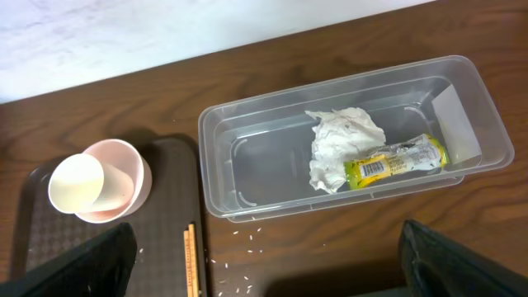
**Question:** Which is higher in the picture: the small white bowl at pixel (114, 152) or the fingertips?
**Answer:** The small white bowl at pixel (114, 152).

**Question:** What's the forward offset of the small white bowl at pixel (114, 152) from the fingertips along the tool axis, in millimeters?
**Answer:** 287 mm.

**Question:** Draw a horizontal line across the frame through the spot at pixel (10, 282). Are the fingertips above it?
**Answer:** Yes.

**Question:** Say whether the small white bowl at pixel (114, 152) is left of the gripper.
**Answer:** Yes.

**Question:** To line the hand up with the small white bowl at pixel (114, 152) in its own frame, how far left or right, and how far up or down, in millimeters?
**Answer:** Left: 223 mm, down: 102 mm.

